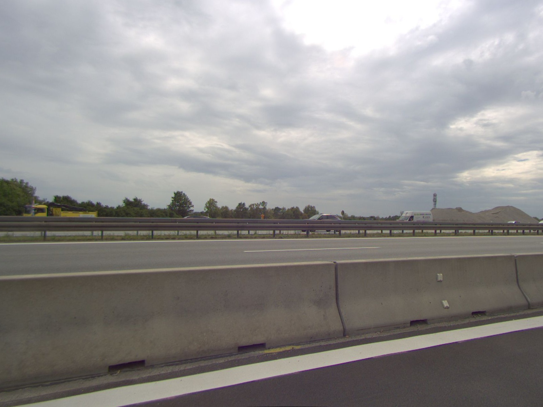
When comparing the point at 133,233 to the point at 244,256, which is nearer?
the point at 244,256

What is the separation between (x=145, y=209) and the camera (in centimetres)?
6693

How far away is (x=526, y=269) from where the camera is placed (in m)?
5.52

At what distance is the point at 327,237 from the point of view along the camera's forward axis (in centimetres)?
1654

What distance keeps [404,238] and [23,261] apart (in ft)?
51.5

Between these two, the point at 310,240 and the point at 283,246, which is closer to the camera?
the point at 283,246

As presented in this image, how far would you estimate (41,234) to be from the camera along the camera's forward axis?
13747 millimetres

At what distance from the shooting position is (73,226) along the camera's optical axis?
45.8 feet

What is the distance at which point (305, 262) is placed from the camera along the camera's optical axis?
905 cm

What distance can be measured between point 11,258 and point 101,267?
9.65 ft

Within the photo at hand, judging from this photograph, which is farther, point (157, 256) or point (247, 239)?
point (247, 239)

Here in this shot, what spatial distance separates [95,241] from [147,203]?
62.3m

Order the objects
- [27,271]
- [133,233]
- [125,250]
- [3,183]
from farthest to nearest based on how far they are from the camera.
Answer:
1. [3,183]
2. [133,233]
3. [125,250]
4. [27,271]

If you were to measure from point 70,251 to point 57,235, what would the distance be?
484 centimetres

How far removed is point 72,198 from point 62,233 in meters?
41.8

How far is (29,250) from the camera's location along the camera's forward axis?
34.4 feet

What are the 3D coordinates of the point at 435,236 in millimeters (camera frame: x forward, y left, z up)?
(18840, -9538, -1856)

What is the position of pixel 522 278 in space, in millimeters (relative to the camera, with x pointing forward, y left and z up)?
(5426, -4261, -1229)

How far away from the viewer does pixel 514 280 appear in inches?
211

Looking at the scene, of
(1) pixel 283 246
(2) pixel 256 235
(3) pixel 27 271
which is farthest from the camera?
(2) pixel 256 235

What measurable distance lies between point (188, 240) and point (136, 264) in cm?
563

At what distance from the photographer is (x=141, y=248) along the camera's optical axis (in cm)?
1137

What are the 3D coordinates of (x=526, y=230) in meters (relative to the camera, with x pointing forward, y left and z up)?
(26.79, -21.33, -2.18)
